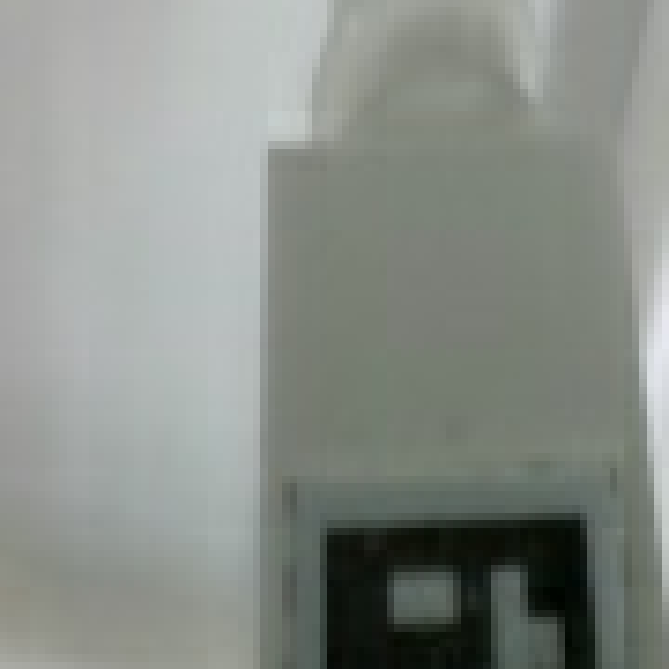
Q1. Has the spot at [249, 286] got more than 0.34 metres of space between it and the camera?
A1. no

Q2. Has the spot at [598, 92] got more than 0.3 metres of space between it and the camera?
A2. no

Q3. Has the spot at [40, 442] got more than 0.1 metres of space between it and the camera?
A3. yes

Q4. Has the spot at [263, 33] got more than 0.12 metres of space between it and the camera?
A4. yes

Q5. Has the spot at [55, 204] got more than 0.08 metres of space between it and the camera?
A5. yes

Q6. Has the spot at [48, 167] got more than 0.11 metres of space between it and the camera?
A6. yes

